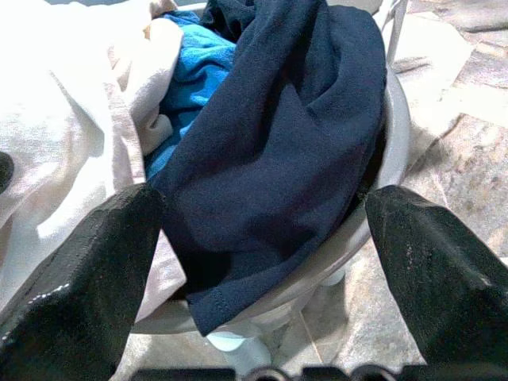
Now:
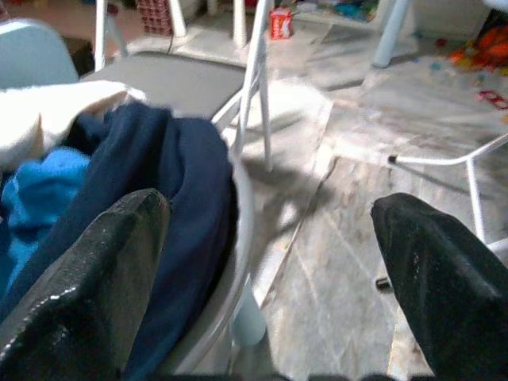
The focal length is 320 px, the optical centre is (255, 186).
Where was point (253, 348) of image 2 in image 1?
[328, 289]
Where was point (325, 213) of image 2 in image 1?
[433, 173]
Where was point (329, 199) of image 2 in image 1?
[441, 160]
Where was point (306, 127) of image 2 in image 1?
[431, 74]
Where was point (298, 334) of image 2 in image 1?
[376, 288]
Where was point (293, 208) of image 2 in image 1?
hidden
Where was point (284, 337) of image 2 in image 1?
[361, 287]
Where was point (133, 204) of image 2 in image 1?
on the gripper
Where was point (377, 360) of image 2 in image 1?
hidden
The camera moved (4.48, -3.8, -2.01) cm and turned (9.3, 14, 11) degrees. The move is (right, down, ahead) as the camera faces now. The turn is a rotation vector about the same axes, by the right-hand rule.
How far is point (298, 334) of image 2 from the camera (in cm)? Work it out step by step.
Same point in image 1: (376, 288)
Lens distortion: small
Corrected for the turn = (376, 288) rotated by (-9.3, -14, -11) degrees = (319, 321)
Disparity in x = 319 - 298 = 21 px
Pixels from centre = 319 - 255 = 64 px
Depth = (focal length * move right - pixels from centre * move ahead) / disparity = (320 * 4.48 - 64 * (-2.01)) / 21 = (1433.6 - (-128.64)) / 21 = 1562.24 / 21 = 74.4 cm
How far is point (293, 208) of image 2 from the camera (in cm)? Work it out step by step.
Same point in image 1: hidden, so can't triangulate
Depth by eye ≈ 95.8 cm
